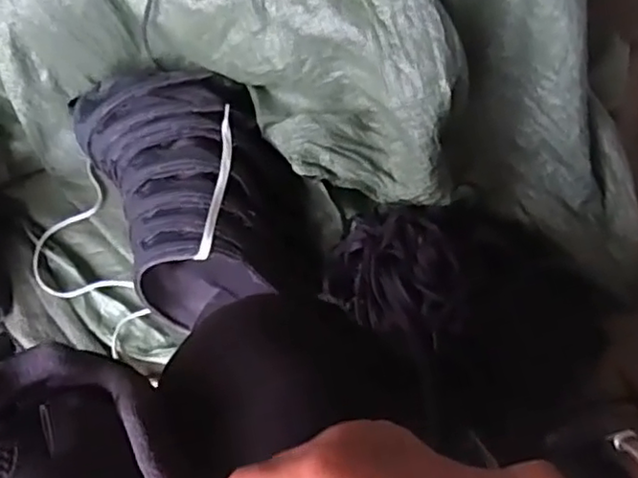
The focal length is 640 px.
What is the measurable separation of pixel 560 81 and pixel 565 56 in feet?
0.098

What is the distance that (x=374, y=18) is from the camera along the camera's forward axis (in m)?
0.632

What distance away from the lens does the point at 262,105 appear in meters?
0.802

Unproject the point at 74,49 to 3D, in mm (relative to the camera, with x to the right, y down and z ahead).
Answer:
(-303, -235, 796)

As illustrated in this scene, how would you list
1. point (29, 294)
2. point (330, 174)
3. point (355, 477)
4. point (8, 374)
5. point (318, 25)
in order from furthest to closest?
point (29, 294) > point (330, 174) > point (318, 25) > point (8, 374) > point (355, 477)

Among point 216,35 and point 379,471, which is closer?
point 379,471

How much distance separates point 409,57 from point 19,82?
1.606 ft

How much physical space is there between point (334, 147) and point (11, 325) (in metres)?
0.435

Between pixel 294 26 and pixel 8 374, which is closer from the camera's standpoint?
pixel 8 374

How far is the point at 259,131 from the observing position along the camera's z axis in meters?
0.790

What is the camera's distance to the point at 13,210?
2.750 feet

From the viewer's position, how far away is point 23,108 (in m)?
0.819

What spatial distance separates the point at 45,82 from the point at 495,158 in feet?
1.939

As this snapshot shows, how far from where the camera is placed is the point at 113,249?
32.41 inches

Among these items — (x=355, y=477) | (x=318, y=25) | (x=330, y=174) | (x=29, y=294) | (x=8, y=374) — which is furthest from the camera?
(x=29, y=294)

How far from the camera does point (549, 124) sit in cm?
78.4

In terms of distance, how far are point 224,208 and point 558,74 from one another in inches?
16.44

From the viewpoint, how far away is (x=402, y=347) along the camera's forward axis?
2.144ft

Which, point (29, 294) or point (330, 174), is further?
point (29, 294)

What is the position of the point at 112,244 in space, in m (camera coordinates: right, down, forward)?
(-0.264, 0.007, 0.824)

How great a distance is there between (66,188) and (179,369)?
585 mm

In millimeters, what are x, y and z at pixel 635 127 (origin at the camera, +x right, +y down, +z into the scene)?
(452, -159, 916)

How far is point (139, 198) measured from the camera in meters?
0.726
